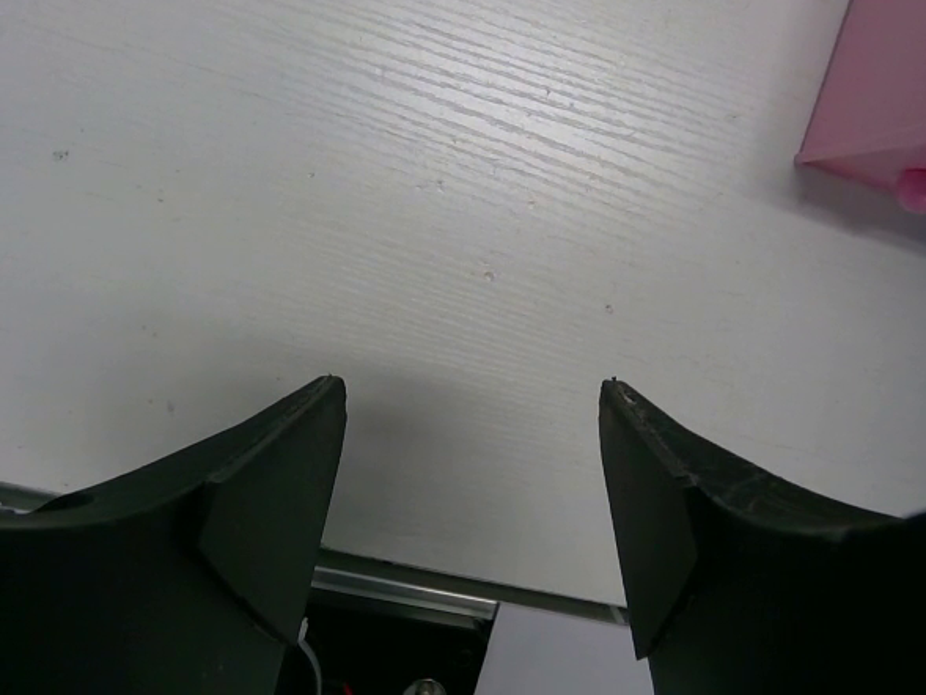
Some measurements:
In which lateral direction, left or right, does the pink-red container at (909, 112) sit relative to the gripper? right
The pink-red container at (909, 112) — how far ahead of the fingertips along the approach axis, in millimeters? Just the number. 108
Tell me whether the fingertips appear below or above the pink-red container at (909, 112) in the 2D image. below
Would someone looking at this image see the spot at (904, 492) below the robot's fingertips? yes
